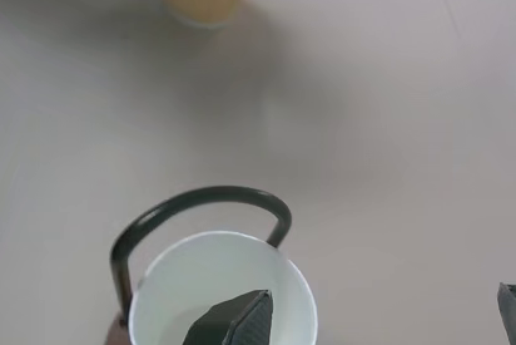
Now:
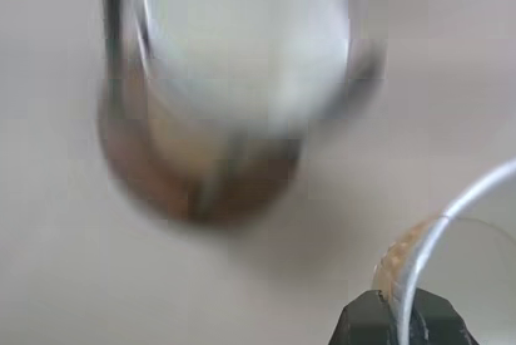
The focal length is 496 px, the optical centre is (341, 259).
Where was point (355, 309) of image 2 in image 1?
on the gripper
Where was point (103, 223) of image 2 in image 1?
out of view
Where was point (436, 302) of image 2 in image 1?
on the gripper
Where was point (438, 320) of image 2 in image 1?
on the gripper
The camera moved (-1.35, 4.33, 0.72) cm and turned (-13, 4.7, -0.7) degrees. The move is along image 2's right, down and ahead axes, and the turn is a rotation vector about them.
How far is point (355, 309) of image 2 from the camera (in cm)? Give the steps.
Same point in image 1: it moves with the camera, so can't triangulate
Depth ≈ 7.9 cm
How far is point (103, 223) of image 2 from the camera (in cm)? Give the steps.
Same point in image 1: out of view, so can't triangulate
Depth ≈ 24.3 cm
